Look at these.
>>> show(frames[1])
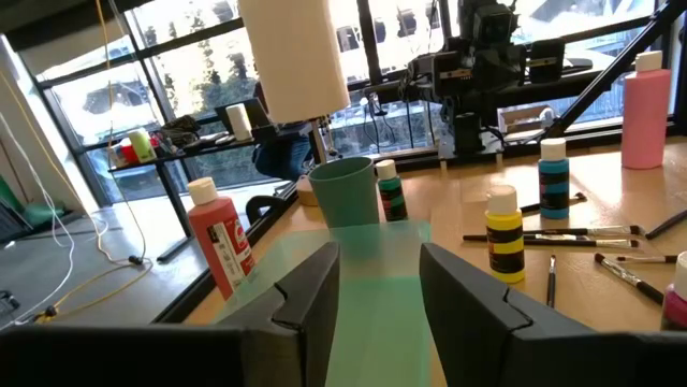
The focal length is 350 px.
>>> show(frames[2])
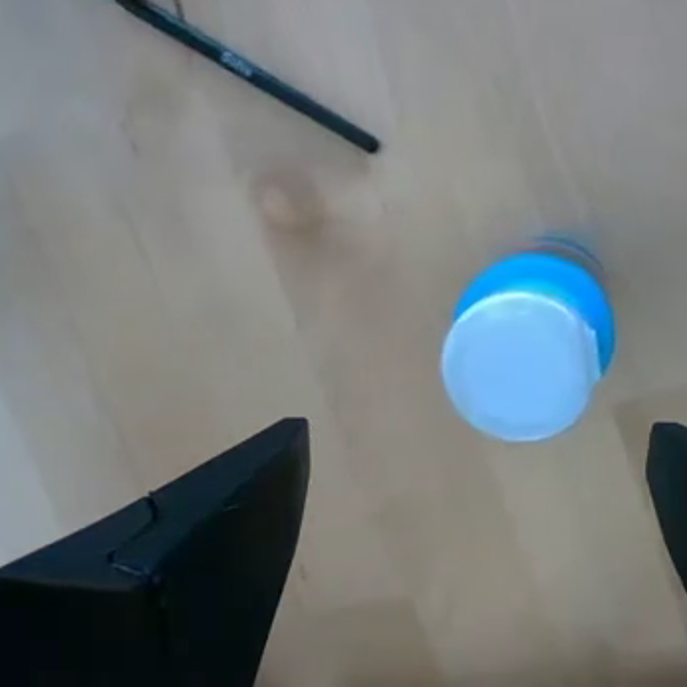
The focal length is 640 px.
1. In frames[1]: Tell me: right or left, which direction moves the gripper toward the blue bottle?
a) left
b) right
b) right
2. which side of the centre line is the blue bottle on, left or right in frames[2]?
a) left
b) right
b) right
